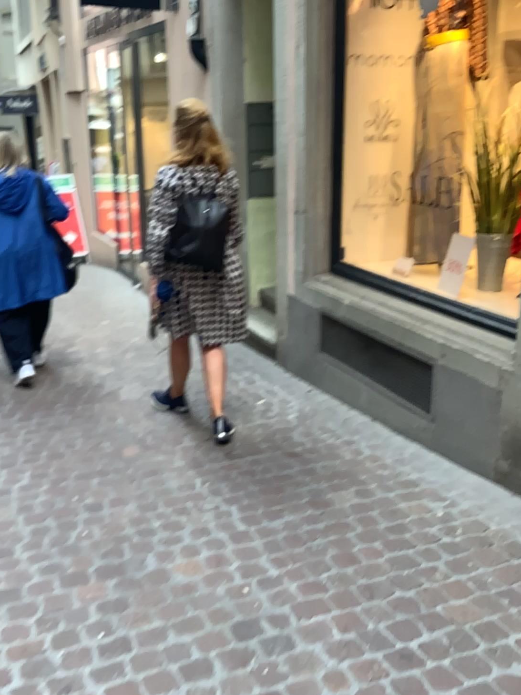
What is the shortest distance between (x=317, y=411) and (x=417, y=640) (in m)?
2.04

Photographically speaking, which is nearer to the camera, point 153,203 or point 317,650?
point 317,650

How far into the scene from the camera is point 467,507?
2928 mm

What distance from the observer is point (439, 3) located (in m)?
3.82

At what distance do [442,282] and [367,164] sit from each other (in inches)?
39.0

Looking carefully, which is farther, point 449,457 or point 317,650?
point 449,457

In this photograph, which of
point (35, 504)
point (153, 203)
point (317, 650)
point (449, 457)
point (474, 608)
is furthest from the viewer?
point (153, 203)

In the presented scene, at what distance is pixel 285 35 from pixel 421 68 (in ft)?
2.49

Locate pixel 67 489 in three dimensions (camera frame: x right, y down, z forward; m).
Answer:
(-0.83, 0.61, 3.29)

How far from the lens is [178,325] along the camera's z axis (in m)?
3.77

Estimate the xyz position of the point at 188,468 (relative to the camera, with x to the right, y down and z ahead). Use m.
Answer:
(-0.32, 0.55, 3.48)

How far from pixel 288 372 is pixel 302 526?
1981 mm

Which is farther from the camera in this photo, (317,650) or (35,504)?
(35,504)

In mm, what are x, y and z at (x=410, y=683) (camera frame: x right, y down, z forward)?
(390, 872, 2001)

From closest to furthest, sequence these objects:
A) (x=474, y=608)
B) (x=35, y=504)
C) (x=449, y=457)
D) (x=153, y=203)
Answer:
(x=474, y=608) < (x=35, y=504) < (x=449, y=457) < (x=153, y=203)

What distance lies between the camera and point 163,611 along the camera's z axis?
2.38 metres

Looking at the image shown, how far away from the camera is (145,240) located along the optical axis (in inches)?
142

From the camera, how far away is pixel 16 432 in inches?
158

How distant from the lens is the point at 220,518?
2970 mm

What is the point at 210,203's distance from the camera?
3532 millimetres

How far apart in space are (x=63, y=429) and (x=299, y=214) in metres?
1.77

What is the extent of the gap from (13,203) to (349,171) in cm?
207

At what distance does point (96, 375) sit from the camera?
4945 mm
